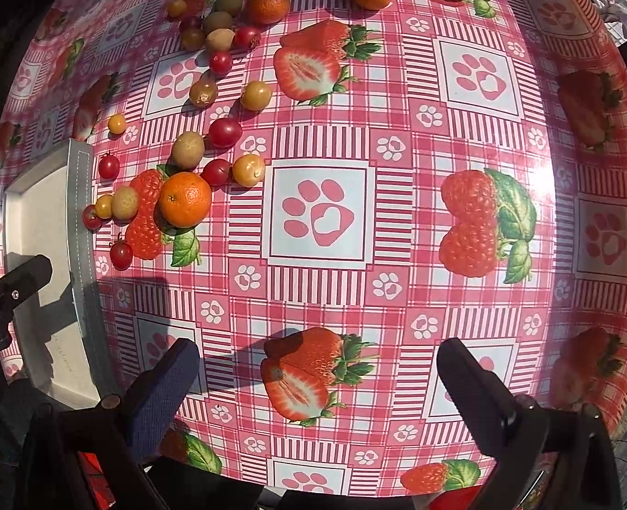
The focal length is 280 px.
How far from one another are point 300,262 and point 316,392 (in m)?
0.099

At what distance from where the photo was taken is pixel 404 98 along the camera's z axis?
17.6 cm

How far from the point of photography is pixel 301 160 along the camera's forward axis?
187 mm

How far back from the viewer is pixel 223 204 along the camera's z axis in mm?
197

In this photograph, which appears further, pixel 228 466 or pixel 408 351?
pixel 228 466

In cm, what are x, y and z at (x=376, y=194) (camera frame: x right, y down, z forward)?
(4.2, -4.1, 18.4)

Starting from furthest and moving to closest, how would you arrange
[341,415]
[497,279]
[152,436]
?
[341,415]
[497,279]
[152,436]

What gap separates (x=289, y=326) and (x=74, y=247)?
208 millimetres

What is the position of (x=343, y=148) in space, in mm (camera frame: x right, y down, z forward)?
(20, -73, 184)

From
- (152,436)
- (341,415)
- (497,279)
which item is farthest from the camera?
(341,415)

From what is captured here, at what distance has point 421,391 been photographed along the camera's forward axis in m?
0.187

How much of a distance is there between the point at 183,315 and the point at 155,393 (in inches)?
5.85

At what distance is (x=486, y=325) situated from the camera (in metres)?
0.178

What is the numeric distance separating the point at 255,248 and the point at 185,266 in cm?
6.0

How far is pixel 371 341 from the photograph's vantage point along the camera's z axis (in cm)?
19.0

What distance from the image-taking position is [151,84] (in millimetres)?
200

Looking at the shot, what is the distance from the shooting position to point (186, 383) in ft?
0.297

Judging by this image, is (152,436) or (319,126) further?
(319,126)

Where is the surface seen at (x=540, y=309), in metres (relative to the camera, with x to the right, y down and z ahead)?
(0.182, 0.043, 0.170)

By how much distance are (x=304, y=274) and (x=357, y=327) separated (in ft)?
0.170

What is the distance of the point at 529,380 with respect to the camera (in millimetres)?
172

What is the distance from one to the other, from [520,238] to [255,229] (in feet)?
0.646
